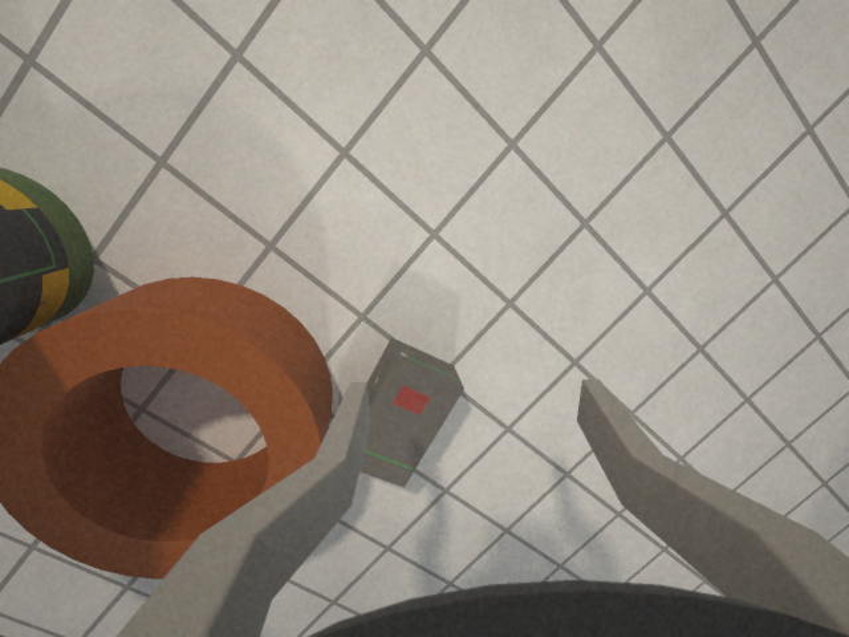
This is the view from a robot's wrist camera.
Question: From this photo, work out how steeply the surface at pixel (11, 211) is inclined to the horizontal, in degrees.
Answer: 90 degrees.

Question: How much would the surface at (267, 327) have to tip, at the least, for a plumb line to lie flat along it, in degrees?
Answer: 0 degrees.

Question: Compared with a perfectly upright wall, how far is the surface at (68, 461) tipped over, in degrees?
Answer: 0 degrees.

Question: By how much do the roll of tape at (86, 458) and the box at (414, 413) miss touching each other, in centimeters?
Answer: 0.7 centimeters.

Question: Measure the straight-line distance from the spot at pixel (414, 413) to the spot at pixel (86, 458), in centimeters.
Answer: 13.3 centimeters.

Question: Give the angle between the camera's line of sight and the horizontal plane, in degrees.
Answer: 70 degrees.

